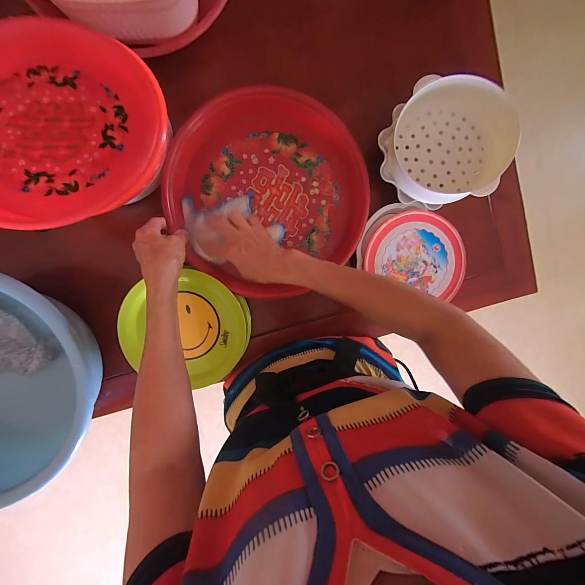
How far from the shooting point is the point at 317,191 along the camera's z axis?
1.442 ft

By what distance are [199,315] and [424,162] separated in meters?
0.446

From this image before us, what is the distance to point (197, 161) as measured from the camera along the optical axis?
1.356 ft

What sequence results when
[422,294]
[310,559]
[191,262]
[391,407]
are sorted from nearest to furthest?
[310,559]
[391,407]
[422,294]
[191,262]

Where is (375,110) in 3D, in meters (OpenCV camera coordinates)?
(0.145, -0.319, 0.449)

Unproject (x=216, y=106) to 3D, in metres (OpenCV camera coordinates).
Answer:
(-0.117, -0.285, 0.393)

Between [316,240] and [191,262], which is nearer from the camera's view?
[191,262]

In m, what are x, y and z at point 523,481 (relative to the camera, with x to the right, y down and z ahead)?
(0.150, 0.122, 0.166)

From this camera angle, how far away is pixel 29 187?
304 mm

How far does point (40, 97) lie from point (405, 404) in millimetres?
561

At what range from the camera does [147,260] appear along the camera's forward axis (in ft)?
1.088

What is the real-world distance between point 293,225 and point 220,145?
174 millimetres

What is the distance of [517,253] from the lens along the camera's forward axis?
0.473m

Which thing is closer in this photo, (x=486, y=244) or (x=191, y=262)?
(x=191, y=262)

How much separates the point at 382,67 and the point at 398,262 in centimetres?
34.8

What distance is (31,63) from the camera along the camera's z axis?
1.070 ft

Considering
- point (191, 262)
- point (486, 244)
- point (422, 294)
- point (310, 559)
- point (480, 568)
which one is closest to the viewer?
point (480, 568)

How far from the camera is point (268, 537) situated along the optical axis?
0.550 ft

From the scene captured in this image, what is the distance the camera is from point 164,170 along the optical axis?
1.262ft

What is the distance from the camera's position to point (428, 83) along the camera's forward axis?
1.208ft

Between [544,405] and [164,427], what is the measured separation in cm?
34.3

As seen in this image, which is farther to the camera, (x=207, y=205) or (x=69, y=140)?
(x=207, y=205)

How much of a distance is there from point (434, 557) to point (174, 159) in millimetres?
503
